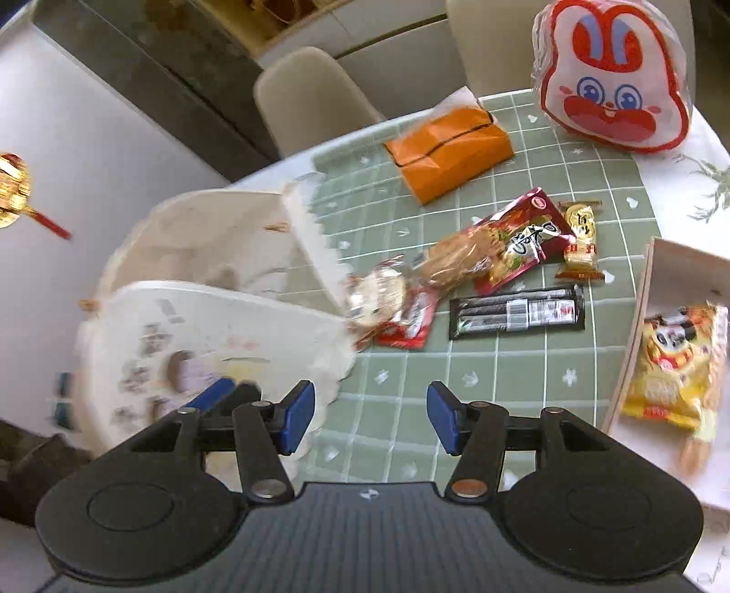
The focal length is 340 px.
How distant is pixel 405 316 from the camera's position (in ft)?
1.284

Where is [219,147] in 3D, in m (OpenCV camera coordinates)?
(-0.868, -0.939, 1.653)

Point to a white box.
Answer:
[675, 278]

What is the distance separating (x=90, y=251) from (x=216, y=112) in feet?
3.173

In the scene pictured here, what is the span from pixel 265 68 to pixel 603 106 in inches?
53.44

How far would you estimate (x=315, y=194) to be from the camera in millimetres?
609

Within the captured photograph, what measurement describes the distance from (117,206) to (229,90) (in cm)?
84.9

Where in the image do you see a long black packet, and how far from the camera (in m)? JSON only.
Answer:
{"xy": [516, 313], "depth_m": 0.327}

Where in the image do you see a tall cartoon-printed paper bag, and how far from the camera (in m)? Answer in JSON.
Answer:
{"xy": [205, 329], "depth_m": 0.371}

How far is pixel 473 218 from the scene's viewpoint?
0.401 meters

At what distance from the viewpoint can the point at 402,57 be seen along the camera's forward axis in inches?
38.48

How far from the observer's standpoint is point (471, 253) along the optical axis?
35.0 centimetres

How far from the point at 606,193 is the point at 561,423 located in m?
0.370

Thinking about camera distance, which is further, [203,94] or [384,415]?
[203,94]

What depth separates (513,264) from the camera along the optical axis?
336 millimetres

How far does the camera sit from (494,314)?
339 millimetres

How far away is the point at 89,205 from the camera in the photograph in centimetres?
124.0

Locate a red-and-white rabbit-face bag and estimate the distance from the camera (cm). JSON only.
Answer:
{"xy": [612, 78], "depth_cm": 22.7}

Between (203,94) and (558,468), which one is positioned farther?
(203,94)

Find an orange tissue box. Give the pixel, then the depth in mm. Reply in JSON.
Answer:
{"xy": [452, 151], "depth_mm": 389}

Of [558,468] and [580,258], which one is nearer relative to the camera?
[558,468]

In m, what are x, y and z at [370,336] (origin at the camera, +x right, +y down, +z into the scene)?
(-0.001, 0.031, 0.402)

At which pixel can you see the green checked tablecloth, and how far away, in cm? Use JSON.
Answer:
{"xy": [502, 379], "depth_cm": 30.8}
